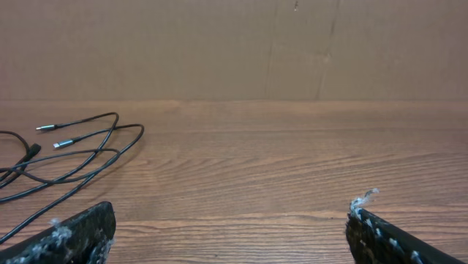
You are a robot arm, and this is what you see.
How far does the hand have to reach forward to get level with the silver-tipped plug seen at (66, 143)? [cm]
Roughly 29.6 cm
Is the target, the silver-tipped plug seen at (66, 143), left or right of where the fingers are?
Left
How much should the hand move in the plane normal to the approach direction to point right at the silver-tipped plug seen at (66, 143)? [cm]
30.0 cm to the left, then 12.9 cm down
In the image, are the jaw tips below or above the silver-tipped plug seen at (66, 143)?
Below
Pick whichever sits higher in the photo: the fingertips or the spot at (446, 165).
The spot at (446, 165)
